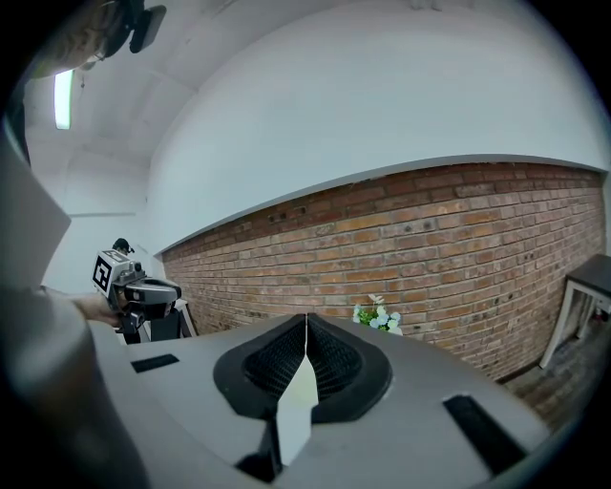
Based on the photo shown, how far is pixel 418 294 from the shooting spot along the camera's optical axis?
530mm

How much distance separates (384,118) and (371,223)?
421 mm

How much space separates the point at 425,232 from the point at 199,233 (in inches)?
55.72

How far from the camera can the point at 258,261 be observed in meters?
0.861

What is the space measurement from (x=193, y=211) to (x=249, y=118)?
717mm

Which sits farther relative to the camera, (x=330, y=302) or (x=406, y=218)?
(x=330, y=302)

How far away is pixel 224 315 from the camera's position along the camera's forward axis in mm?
1096

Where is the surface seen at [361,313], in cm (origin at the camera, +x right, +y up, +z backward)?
(21.7, -26.9, -51.9)

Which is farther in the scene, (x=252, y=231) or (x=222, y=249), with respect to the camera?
(x=222, y=249)

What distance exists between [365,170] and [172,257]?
2.266 meters

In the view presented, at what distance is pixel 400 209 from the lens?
53.6cm

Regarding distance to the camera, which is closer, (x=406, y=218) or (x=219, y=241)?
(x=406, y=218)

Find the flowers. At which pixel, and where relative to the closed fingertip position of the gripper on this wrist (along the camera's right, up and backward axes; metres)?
(378, 316), offset (0.281, -0.217, -0.376)

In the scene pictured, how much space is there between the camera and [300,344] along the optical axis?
91 millimetres

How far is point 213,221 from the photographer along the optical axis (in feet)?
2.558

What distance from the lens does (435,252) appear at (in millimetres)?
490

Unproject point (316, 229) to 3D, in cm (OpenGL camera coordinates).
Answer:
(5.0, 7.6, -69.4)

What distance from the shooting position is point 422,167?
0.431 metres
